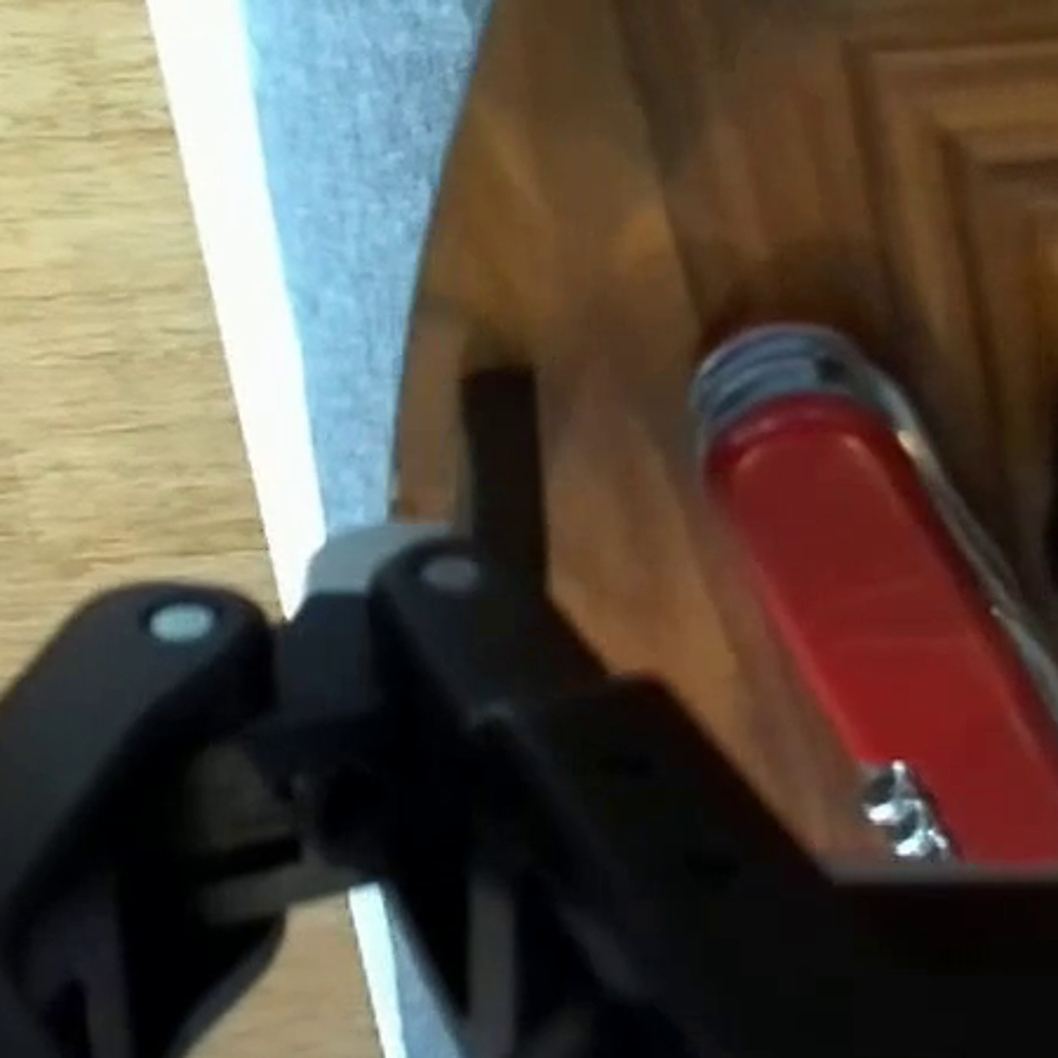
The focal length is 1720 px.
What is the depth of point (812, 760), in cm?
20.2
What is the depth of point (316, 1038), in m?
1.967
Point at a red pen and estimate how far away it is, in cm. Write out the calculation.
Position in the image: (892, 600)
Endpoints: (795, 665), (993, 558)
Apparent span = sqrt((993 - 795)^2 + (665 - 558)^2) = 225 px
Real span ≈ 2.2 cm
Distance from the camera = focal length * real span / apparent span = 1720 * 2.2 / 225 = 16.8 cm
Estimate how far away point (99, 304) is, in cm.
129.4
